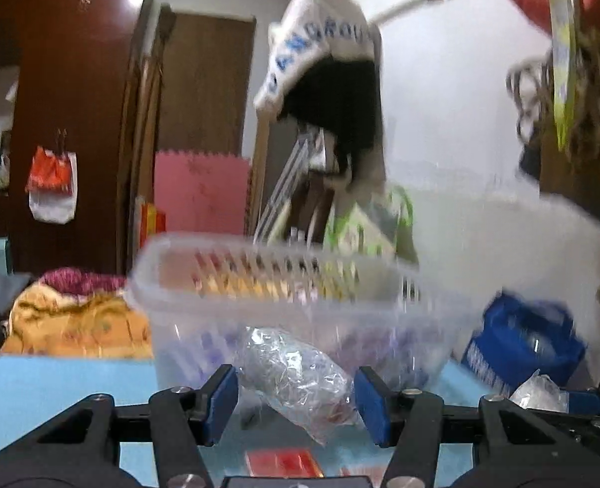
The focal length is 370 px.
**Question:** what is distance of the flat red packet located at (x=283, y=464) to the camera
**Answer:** 21.2 cm

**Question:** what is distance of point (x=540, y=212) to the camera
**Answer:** 71.6 cm

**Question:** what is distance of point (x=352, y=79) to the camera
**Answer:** 133.2 cm

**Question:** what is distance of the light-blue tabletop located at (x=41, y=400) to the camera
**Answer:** 24.5 cm

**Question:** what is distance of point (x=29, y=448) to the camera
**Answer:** 5.6 cm

